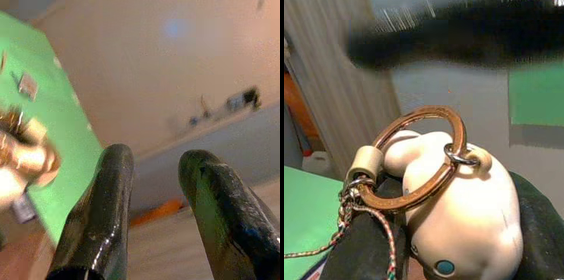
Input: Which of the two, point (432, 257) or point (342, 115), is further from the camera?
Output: point (342, 115)
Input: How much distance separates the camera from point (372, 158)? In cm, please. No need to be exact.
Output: 8 cm
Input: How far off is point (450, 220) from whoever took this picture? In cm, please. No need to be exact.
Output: 6 cm
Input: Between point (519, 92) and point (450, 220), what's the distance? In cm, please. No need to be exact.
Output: 60 cm
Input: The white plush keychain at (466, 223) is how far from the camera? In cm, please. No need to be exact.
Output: 6 cm
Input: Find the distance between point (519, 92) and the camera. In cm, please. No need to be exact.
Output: 62 cm
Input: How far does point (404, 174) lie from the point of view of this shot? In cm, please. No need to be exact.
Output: 8 cm
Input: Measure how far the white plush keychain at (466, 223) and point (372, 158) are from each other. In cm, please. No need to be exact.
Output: 3 cm
